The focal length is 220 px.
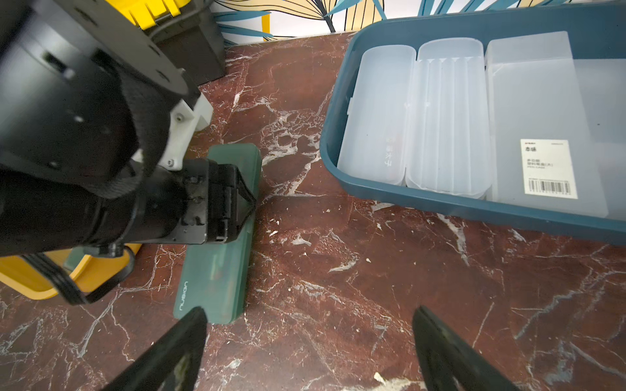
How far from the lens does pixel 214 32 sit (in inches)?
18.22

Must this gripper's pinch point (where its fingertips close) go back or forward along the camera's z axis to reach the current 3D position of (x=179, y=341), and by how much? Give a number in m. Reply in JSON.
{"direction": "back", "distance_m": 0.019}

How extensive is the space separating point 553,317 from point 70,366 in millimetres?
542

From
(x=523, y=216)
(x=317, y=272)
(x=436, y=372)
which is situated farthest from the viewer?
(x=317, y=272)

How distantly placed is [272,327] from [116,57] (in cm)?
25.3

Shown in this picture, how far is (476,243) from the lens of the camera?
0.235 meters

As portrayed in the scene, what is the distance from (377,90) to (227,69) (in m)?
0.351

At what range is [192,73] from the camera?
0.446 metres

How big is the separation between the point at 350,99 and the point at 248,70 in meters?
0.273

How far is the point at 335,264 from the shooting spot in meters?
0.259

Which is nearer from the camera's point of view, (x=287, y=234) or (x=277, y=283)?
(x=277, y=283)

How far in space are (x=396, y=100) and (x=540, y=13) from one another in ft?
0.593

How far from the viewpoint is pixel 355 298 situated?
239 millimetres

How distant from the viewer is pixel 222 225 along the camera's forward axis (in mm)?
195

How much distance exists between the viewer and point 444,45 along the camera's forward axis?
292 millimetres

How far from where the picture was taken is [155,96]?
90mm

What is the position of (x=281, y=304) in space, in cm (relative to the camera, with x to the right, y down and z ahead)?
(-3.0, 12.1, 25.4)

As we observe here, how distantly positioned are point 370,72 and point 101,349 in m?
0.494

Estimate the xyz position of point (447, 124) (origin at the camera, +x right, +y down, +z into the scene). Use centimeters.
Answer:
(15.5, -7.0, 24.3)

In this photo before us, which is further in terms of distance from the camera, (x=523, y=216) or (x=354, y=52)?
(x=354, y=52)

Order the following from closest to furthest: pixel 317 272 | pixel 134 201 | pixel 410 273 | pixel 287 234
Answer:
pixel 134 201, pixel 410 273, pixel 317 272, pixel 287 234

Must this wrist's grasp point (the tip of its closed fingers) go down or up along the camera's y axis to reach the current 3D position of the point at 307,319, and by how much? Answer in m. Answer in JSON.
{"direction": "down", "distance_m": 0.079}

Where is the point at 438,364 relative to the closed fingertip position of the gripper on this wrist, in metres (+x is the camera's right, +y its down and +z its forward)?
(0.046, 0.007, -0.016)

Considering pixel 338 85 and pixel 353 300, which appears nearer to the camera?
pixel 353 300

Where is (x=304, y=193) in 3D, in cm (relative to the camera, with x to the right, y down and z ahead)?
(-0.5, 0.1, 30.9)

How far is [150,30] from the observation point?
1.178 ft

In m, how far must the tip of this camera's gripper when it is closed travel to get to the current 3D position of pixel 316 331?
0.165
